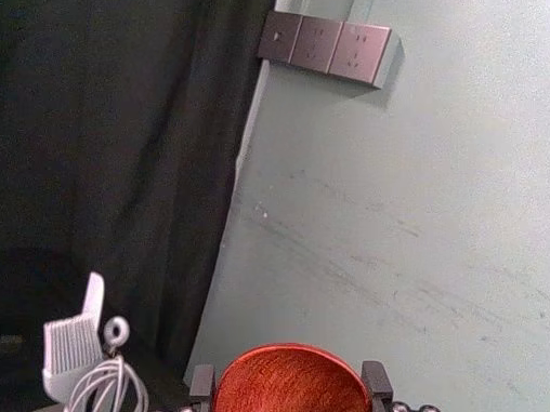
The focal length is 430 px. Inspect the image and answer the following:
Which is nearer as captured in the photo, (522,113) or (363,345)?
(522,113)

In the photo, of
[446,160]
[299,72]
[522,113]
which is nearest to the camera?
[522,113]

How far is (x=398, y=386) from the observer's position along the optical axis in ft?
2.326

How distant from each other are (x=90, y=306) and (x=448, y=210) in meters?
0.545

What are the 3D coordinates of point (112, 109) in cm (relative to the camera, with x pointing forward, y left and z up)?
(76.2, 29.3, 17.3)

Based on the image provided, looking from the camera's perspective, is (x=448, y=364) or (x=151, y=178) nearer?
(x=448, y=364)

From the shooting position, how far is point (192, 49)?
31.26 inches

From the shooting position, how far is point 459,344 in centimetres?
64.9

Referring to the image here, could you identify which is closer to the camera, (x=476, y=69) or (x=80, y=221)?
(x=476, y=69)

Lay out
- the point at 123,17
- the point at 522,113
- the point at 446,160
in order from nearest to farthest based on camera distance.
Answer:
the point at 522,113 < the point at 446,160 < the point at 123,17

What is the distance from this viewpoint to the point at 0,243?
0.751 metres

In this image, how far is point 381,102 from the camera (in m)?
0.721

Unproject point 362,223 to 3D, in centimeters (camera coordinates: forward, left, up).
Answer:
(74.8, -15.1, -3.1)

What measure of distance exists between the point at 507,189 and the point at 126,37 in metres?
0.647

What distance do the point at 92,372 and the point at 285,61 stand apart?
0.680 metres

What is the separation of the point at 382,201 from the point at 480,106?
0.664ft

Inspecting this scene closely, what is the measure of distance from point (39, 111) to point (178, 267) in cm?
41.8

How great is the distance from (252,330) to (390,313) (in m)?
0.321

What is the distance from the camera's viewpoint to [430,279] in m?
0.676

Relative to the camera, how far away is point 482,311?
629 mm

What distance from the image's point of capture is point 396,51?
2.301 ft

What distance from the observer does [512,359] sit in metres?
0.605

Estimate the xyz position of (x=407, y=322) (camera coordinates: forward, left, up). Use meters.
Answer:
(0.699, -0.217, -0.192)
